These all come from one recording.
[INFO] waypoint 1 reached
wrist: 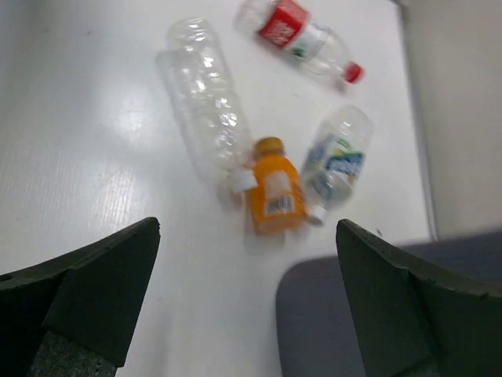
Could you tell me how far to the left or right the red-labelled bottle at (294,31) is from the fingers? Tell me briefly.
5.8 cm right, roughly.
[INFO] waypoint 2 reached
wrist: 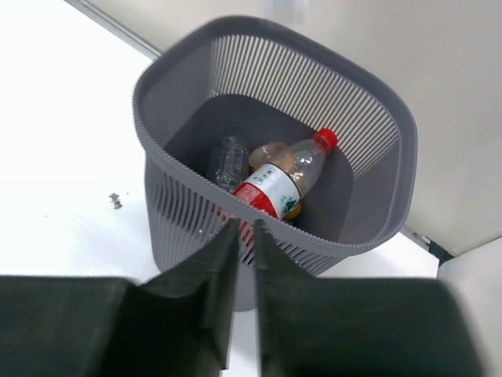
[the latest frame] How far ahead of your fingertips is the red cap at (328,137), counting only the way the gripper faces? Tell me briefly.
Something like 22.8 cm.
